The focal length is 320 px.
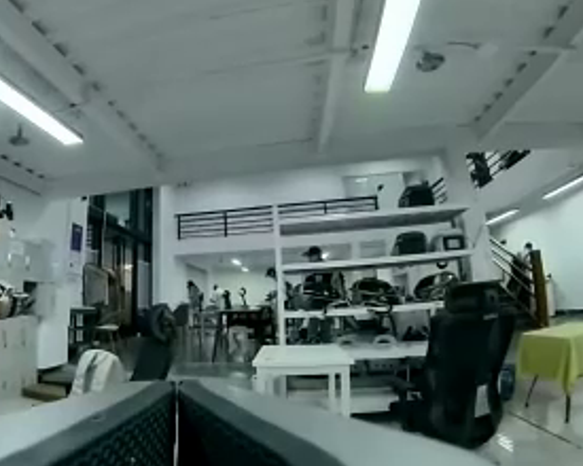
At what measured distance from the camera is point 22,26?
53.42 inches

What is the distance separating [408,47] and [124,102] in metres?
2.52

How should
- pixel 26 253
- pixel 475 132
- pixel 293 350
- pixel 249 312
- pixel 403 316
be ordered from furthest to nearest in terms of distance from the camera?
pixel 249 312 > pixel 403 316 > pixel 475 132 > pixel 26 253 > pixel 293 350

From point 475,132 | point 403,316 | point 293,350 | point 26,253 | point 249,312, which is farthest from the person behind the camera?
point 249,312

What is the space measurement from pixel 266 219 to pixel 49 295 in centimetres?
378.0

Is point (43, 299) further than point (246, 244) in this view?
No

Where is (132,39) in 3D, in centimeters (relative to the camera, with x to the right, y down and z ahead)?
(-104.8, -141.6, 188.1)

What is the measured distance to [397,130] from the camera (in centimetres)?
389.2

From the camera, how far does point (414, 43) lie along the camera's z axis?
2.44m

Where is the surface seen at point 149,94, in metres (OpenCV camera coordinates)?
(-1.213, -1.273, 2.544)

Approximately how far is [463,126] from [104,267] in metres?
5.51

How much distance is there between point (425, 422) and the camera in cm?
165.3

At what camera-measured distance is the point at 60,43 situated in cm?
168.5

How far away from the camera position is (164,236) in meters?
5.09

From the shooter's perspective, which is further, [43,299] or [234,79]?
[43,299]

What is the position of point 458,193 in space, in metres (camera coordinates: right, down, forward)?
(1.919, -0.424, 3.718)

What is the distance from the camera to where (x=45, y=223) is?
3.86 meters

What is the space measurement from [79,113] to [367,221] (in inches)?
120.18

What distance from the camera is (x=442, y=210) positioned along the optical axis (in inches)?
126.20

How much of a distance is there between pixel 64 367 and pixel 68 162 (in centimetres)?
289.7

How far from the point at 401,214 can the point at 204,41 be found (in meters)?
2.33

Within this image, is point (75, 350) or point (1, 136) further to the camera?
point (75, 350)

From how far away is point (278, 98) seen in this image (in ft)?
9.77
